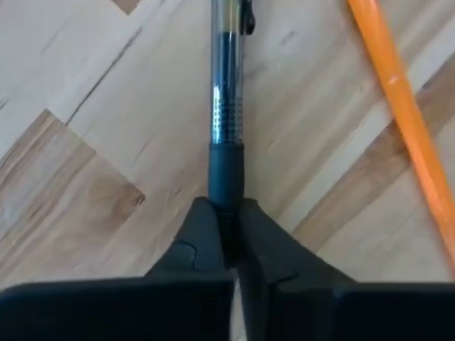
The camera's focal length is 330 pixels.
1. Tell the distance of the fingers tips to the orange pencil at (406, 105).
6.2 cm
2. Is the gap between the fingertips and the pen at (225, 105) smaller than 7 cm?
Yes
